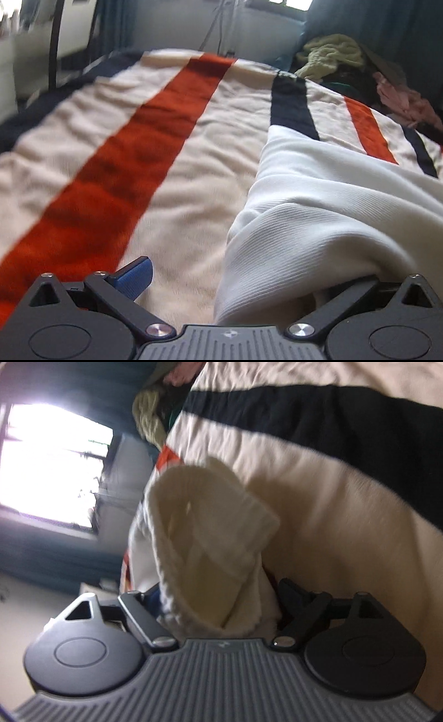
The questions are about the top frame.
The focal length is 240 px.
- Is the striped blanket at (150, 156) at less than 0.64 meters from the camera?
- Yes.
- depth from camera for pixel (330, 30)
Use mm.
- About 1321 millimeters.
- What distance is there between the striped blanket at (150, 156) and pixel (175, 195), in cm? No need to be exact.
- About 7 centimeters.
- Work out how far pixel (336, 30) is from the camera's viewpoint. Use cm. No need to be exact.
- About 132 centimeters.
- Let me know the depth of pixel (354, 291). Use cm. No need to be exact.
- About 8 centimeters.
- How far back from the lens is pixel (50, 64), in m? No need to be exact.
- About 0.94 meters.
